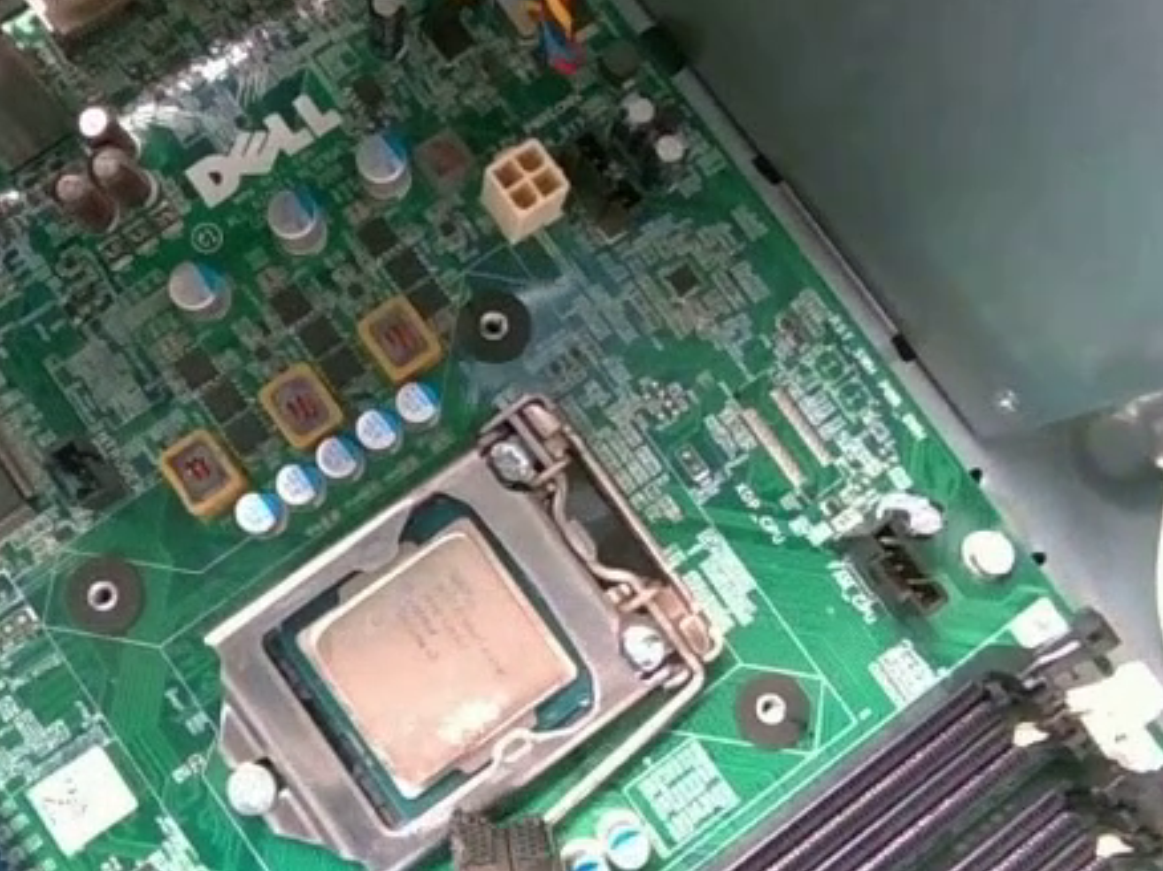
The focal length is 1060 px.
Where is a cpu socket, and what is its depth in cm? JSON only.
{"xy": [439, 657], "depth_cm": 15.9}
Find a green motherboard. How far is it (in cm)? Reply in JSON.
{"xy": [681, 333], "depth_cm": 17.2}
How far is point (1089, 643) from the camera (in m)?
0.157
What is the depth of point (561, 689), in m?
0.161
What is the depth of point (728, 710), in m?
0.166
